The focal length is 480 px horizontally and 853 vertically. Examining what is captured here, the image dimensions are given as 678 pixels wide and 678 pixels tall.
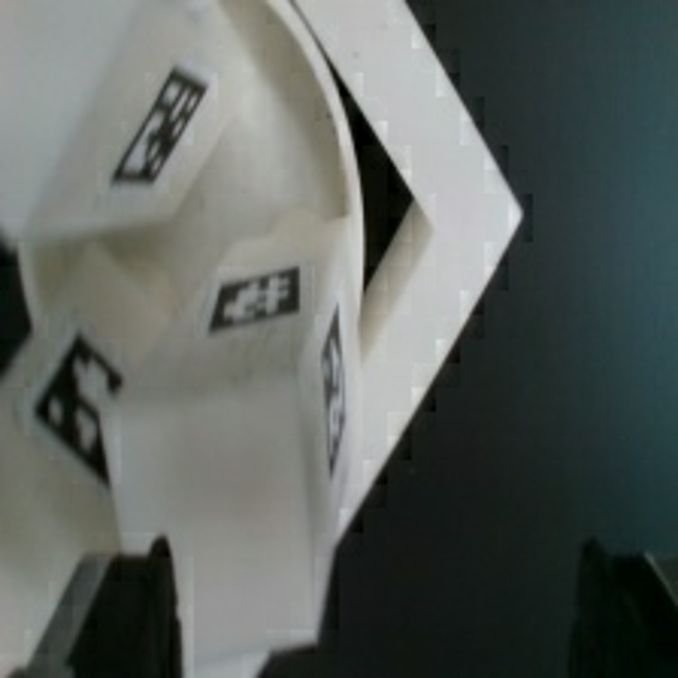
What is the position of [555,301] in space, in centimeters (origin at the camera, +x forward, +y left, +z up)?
(19.1, -8.4, 0.7)

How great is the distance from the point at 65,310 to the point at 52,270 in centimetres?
3.7

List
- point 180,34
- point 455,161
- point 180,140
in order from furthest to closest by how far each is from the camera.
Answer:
1. point 455,161
2. point 180,140
3. point 180,34

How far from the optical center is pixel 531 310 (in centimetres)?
19.1

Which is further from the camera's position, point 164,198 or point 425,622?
point 425,622

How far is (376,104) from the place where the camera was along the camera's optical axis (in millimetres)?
139

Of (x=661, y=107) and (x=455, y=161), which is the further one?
(x=661, y=107)

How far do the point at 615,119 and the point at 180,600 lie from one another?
0.17m

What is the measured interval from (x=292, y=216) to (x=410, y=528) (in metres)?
0.10

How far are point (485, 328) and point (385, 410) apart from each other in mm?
55

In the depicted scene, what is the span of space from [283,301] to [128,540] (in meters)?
0.04

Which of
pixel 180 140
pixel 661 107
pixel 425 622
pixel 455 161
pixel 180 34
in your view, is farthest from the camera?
pixel 425 622

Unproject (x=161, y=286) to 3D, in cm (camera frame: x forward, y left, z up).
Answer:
(16.1, 6.1, 0.9)

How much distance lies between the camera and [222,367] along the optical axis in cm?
9.1

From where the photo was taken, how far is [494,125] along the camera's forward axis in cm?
17.5

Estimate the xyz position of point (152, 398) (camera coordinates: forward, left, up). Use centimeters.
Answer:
(8.7, 3.5, -0.7)

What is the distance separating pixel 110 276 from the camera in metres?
0.14

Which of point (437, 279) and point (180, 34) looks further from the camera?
point (437, 279)

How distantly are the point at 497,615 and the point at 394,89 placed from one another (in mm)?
150

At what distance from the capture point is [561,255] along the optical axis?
187 millimetres

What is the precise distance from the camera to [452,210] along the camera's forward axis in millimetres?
148

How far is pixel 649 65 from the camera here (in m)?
0.17

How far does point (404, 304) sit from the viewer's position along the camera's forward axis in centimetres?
15.3
